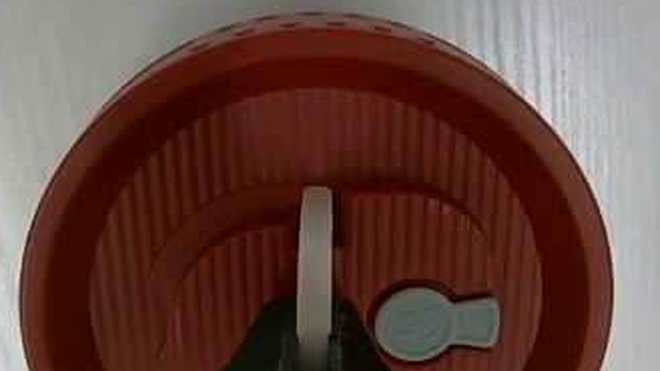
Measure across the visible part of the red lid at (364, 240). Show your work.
Physical size: about 10.4 cm
Edge pixels: (35, 223), (608, 253)
Size in pixels = sqrt((608 - 35)^2 + (253 - 223)^2) = 574 px
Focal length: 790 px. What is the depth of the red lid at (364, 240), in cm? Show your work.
Depth = focal length * physical size / size in pixels = 790 * 10.4 / 574 = 14.3 cm
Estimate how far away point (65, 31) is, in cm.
20.5
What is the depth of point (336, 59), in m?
0.133
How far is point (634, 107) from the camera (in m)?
0.217
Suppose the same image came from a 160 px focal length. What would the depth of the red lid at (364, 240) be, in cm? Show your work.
Depth = focal length * physical size / size in pixels = 160 * 10.4 / 574 = 2.9 cm
